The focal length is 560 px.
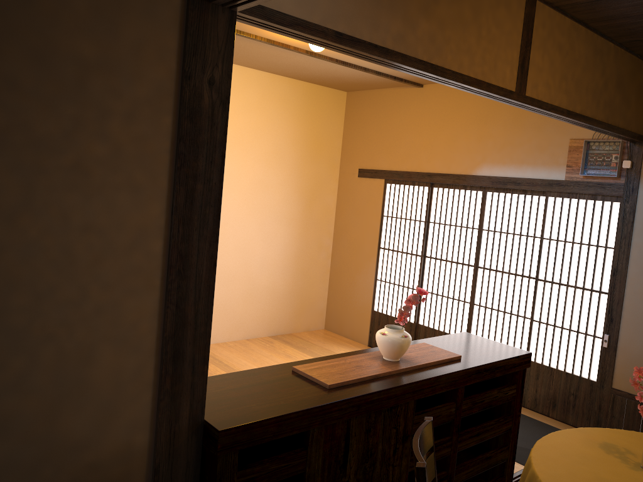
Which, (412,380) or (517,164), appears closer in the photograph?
(412,380)

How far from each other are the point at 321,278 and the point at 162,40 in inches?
217

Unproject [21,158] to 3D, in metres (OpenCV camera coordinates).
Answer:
(-0.85, -0.19, 1.57)

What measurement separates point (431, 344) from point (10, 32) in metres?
2.69

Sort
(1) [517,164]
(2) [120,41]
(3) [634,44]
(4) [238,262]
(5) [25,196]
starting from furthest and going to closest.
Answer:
(4) [238,262] > (1) [517,164] > (3) [634,44] > (2) [120,41] > (5) [25,196]

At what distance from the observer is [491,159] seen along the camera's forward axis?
5.45 metres

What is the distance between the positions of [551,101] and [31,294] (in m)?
3.03

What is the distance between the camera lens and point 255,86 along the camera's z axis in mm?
6154

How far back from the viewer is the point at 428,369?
9.45 ft

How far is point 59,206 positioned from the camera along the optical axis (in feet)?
5.41

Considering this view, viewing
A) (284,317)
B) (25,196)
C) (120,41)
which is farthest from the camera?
(284,317)

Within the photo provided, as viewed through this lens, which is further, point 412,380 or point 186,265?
point 412,380

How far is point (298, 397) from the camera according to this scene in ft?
7.68

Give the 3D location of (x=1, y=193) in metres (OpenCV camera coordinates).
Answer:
(-0.89, -0.09, 1.55)

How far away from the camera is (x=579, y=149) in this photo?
4802 mm

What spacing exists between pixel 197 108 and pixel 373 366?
5.17 feet

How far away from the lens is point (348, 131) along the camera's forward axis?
23.0 ft

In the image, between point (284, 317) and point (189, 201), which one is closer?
point (189, 201)

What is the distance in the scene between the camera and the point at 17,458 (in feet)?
5.43

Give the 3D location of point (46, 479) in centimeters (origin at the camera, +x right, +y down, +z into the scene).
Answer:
(-85, 78, 171)

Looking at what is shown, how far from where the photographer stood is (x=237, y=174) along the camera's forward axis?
6.14 metres

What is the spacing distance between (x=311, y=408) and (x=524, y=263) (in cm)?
357

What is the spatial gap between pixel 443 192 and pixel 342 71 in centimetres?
166
